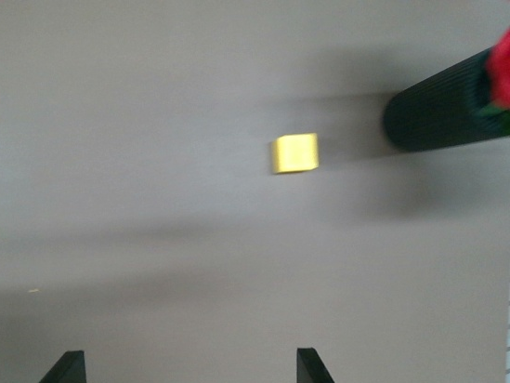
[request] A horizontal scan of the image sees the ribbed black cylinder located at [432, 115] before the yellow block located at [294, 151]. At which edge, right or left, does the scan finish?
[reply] Left.
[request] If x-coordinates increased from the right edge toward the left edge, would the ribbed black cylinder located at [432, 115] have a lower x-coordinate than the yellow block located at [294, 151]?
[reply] Yes.
